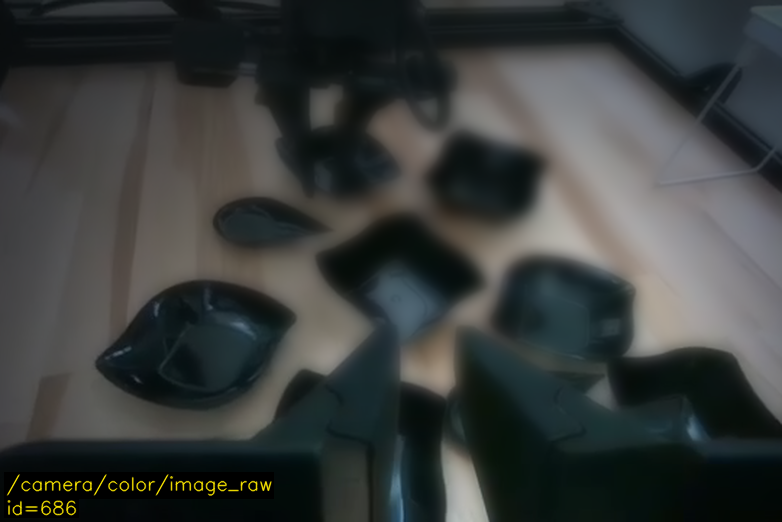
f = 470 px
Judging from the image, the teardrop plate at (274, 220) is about 8.0 centimetres long.
